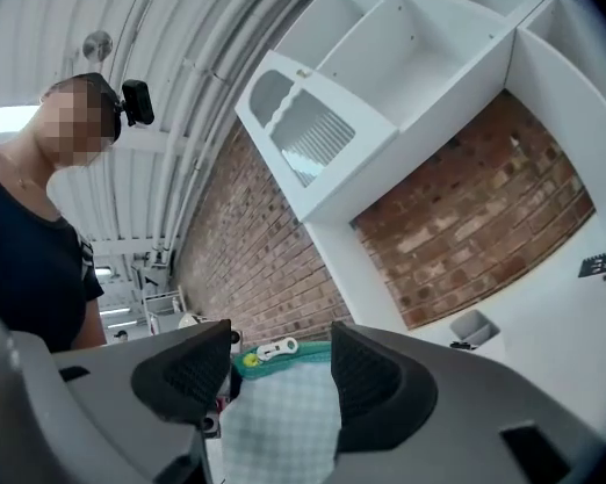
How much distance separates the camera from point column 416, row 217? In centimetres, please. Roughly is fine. 55 cm, roughly.
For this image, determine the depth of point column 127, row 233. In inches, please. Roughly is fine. Maybe 74 in.
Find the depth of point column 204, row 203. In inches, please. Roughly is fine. I'd estimate 65 in.
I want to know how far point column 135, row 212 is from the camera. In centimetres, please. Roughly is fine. Roughly 172 cm from the viewpoint.
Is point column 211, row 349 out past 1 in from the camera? yes
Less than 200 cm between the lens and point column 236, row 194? yes
